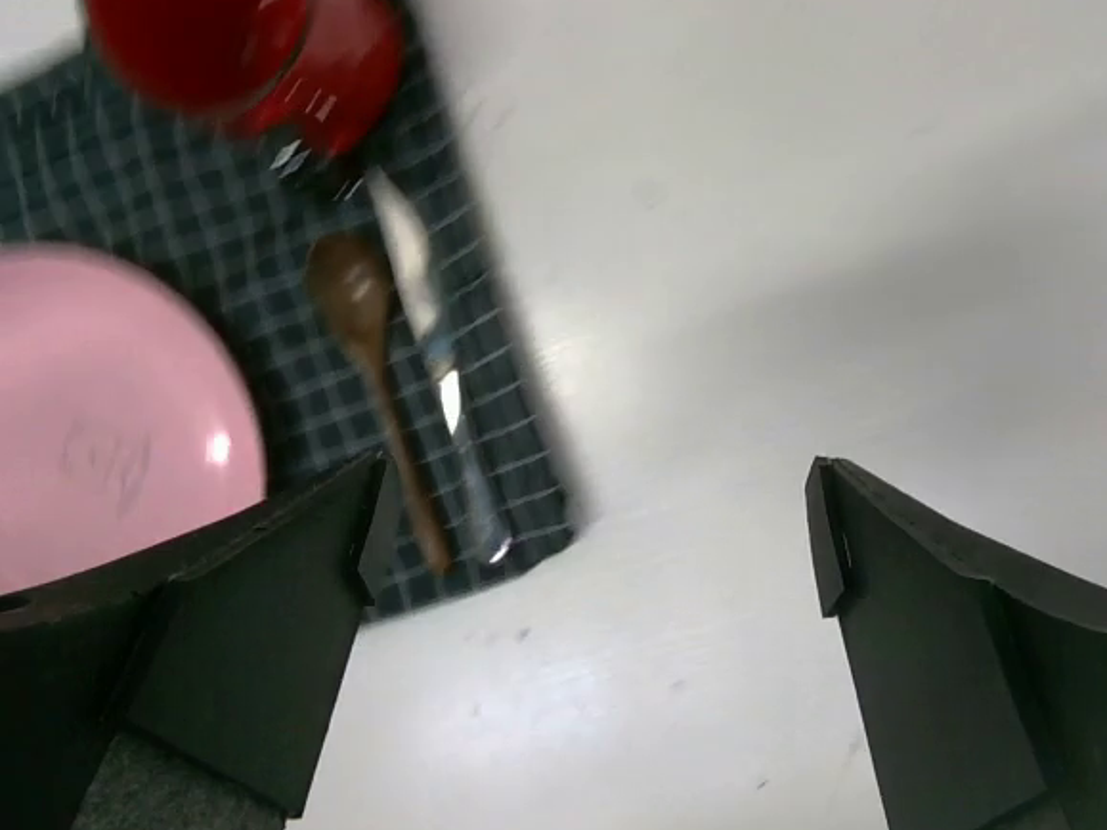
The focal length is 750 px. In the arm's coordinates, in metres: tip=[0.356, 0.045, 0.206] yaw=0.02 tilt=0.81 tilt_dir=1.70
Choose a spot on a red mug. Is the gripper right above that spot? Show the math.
Red mug: pixel (243, 29)
Going straight down, the gripper lands at: (670, 392)
Offset right in the picture ≈ -0.188 m
Offset up in the picture ≈ 0.163 m
Picture right, in the arm's axes = (cos(yaw), sin(yaw)) = (cos(0.02), sin(0.02)) = (1.000, 0.020)
Picture up, in the arm's axes = (-sin(yaw), cos(yaw)) = (-0.020, 1.000)
Move = offset right × picture right + offset up × picture up = -0.188 × (1.000, 0.020) + 0.163 × (-0.020, 1.000) = (-0.191, 0.159) m
New position = tip + move = (0.356, 0.045) + (-0.191, 0.159) = (0.165, 0.204) m
Length of the move = √((-0.191)² + 0.159²) = 0.249 m
Lined up (within 0.02 m)? 0.249 ≥ 0.02, so no
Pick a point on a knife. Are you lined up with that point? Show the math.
Knife: pixel (482, 536)
Going straight down, the gripper lands at: (670, 392)
Offset right in the picture ≈ -0.084 m
Offset up in the picture ≈ -0.064 m
Picture right, in the arm's axes = (cos(yaw), sin(yaw)) = (cos(0.02), sin(0.02)) = (1.000, 0.020)
Picture up, in the arm's axes = (-sin(yaw), cos(yaw)) = (-0.020, 1.000)
Move = offset right × picture right + offset up × picture up = -0.084 × (1.000, 0.020) + (-0.064) × (-0.020, 1.000) = (-0.083, -0.066) m
New position = tip + move = (0.356, 0.045) + (-0.083, -0.066) = (0.273, -0.021) m
Length of the move = √((-0.083)² + (-0.066)²) = 0.106 m
Lined up (within 0.02 m)? 0.106 ≥ 0.02, so no
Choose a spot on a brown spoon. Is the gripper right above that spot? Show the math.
Brown spoon: pixel (350, 283)
Going straight down, the gripper lands at: (670, 392)
Offset right in the picture ≈ -0.141 m
Offset up in the picture ≈ 0.050 m
Picture right, in the arm's axes = (cos(yaw), sin(yaw)) = (cos(0.02), sin(0.02)) = (1.000, 0.020)
Picture up, in the arm's axes = (-sin(yaw), cos(yaw)) = (-0.020, 1.000)
Move = offset right × picture right + offset up × picture up = -0.141 × (1.000, 0.020) + 0.050 × (-0.020, 1.000) = (-0.142, 0.047) m
New position = tip + move = (0.356, 0.045) + (-0.142, 0.047) = (0.214, 0.092) m
Length of the move = √((-0.142)² + 0.047²) = 0.150 m
Lined up (within 0.02 m)? 0.150 ≥ 0.02, so no
